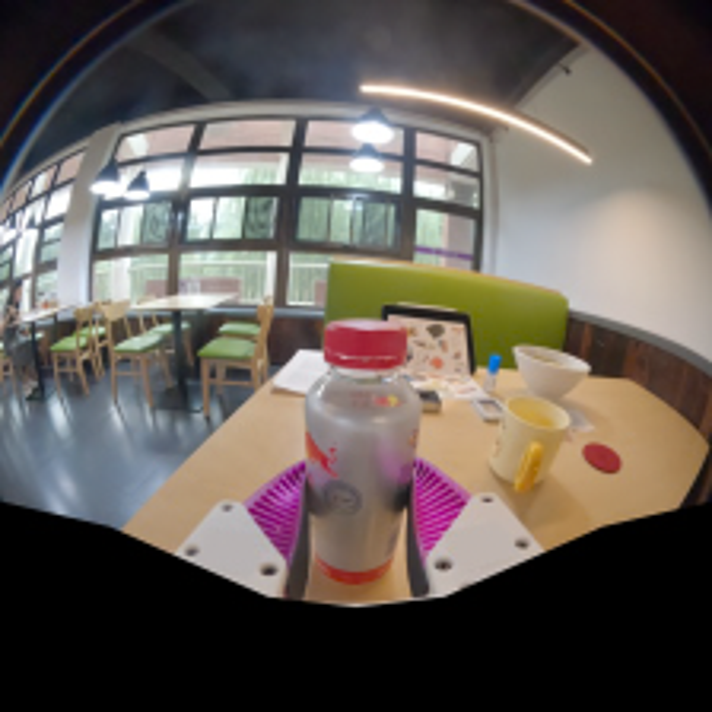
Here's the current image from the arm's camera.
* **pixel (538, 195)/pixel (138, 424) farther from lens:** Pixel (538, 195).
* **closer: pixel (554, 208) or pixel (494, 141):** Pixel (554, 208).
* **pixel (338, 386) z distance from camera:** 0.10 metres.
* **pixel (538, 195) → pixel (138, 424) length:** 3.62 metres.
